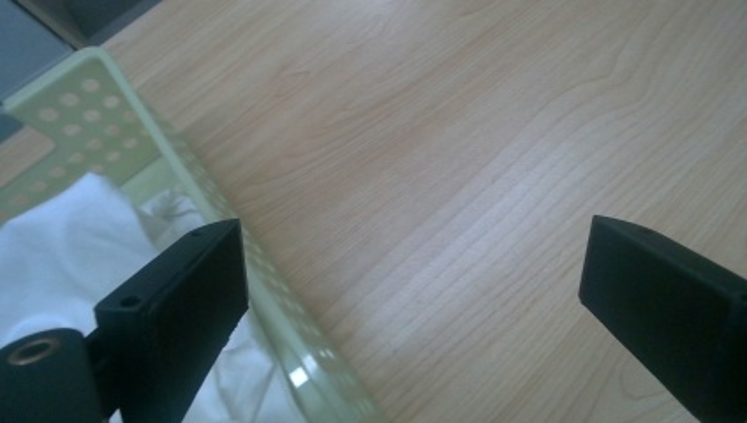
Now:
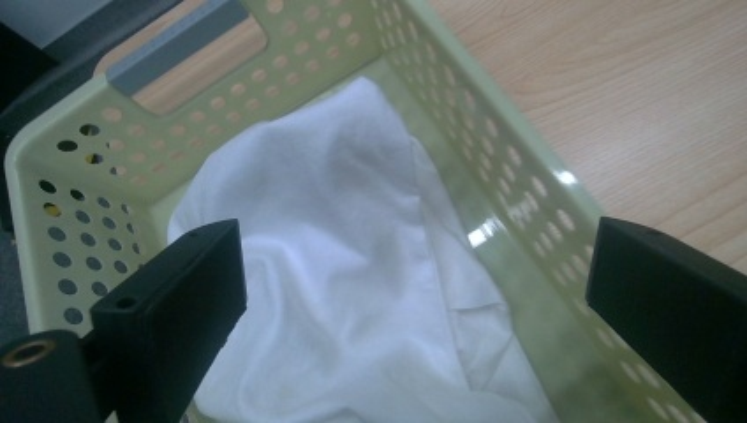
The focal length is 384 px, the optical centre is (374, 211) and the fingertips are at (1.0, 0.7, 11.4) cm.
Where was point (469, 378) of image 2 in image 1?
[233, 411]
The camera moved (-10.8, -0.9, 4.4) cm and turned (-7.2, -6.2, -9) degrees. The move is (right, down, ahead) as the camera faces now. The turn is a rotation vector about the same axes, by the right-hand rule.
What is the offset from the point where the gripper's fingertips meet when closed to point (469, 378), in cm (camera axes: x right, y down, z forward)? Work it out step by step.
Match in image 1: (233, 411)
Lens distortion: small
Without the rotation = (233, 411) rotated by (7.2, 6.2, 9) degrees = (261, 329)
Disparity in x = 261 − 469 = -208 px
Pixels from centre = 261 − 374 = -113 px
Depth = (focal length × move right − pixels from centre × move ahead) / disparity = (384 × (-10.8) − (-113) × 4.4) / (-208) = (-4147.2 − (-497.2)) / (-208) = -3650 / (-208) = 17.5 cm
Right of the camera = (x − centre x) × depth / focal length = (469 − 374) × 17.5 / 384 = 4.3 cm
Down from the camera = (y − centre y) × depth / focal length = (378 − 211) × 17.5 / 384 = 7.6 cm
Offset = (right, down, depth) − fingertips = (4.3, 7.6, 17.5) − (1.0, 0.7, 11.4) = (3.3, 6.9, 6.1) cm
Between the fingers? no
